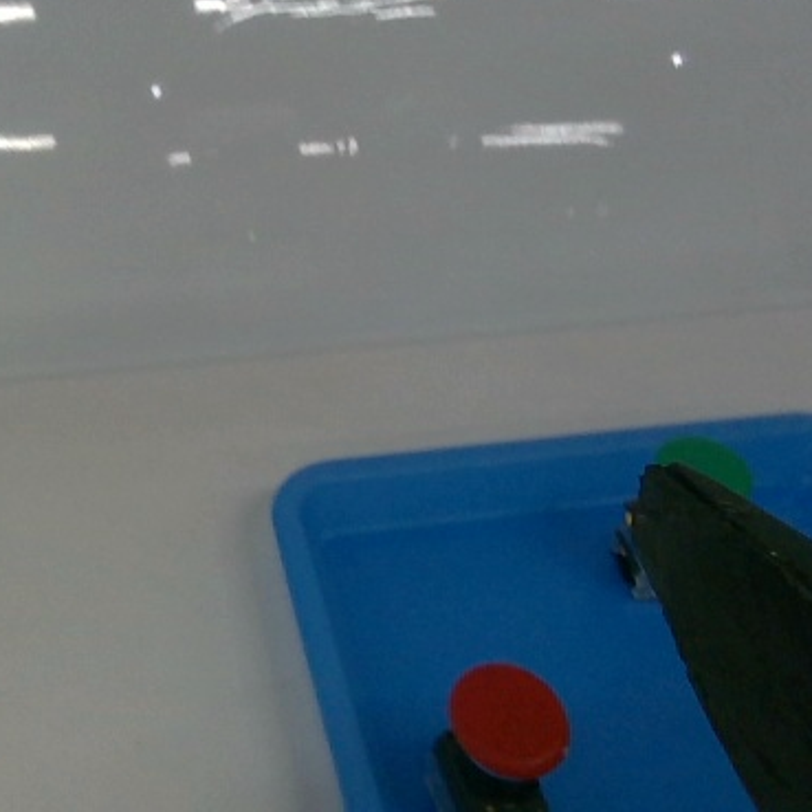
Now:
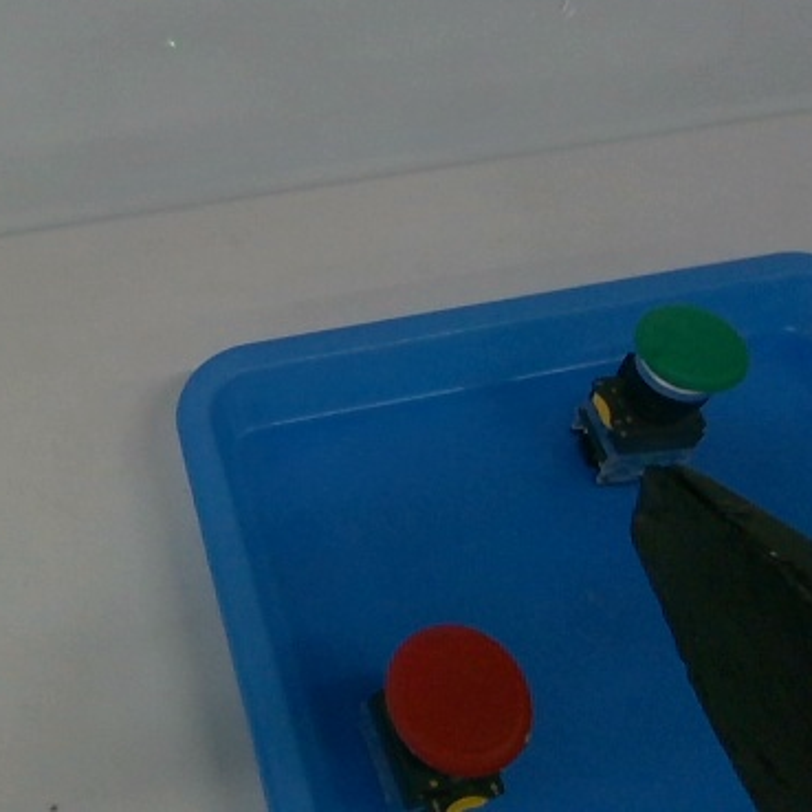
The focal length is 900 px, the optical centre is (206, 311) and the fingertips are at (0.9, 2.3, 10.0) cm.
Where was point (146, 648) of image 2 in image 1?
[242, 705]
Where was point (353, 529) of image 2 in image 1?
[420, 618]
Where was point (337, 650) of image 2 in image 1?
[406, 715]
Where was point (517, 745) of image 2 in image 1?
[557, 756]
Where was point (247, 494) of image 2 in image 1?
[329, 585]
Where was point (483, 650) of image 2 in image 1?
[528, 681]
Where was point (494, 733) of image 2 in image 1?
[538, 743]
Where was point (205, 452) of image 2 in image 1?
[296, 542]
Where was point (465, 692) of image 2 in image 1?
[514, 712]
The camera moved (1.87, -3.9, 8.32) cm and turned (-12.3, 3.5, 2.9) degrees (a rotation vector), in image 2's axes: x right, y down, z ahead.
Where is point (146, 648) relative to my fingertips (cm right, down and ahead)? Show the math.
Same point in image 1: (242, 705)
Lens distortion: small
Corrected for the turn = (242, 705) rotated by (12.3, -3.5, -2.9) degrees = (200, 490)
Shift in y = 490 − 648 = -158 px
Pixels from centre = 490 − 311 = 179 px
Depth = (focal length × move down − pixels from centre × move ahead) / shift = (900 × (-3.9) − 179 × 8.32) / (-158) = (-3510 − 1489.28) / (-158) = -4999.28 / (-158) = 31.6 cm
Right of the camera = (x − centre x) × depth / focal length = (146 − 206) × 31.6 / 900 = -2.1 cm
Down from the camera = (y − centre y) × depth / focal length = (648 − 311) × 31.6 / 900 = 11.8 cm
Offset = (right, down, depth) − fingertips = (-2.1, 11.8, 31.6) − (0.9, 2.3, 10.0) = (-3.0, 9.5, 21.6) cm
Between the fingers? no
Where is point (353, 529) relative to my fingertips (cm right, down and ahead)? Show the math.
Same point in image 1: (420, 618)
Lens distortion: small
Corrected for the turn = (420, 618) rotated by (12.3, -3.5, -2.9) degrees = (364, 403)
Shift in y = 403 − 529 = -126 px
Pixels from centre = 403 − 311 = 92 px
Depth = (focal length × move down − pixels from centre × move ahead) / shift = (900 × (-3.9) − 92 × 8.32) / (-126) = (-3510 − 765.44) / (-126) = -4275.44 / (-126) = 33.9 cm
Right of the camera = (x − centre x) × depth / focal length = (353 − 206) × 33.9 / 900 = 5.5 cm
Down from the camera = (y − centre y) × depth / focal length = (529 − 311) × 33.9 / 900 = 8.2 cm
Offset = (right, down, depth) − fingertips = (5.5, 8.2, 33.9) − (0.9, 2.3, 10.0) = (4.6, 5.9, 23.9) cm
Between the fingers? no
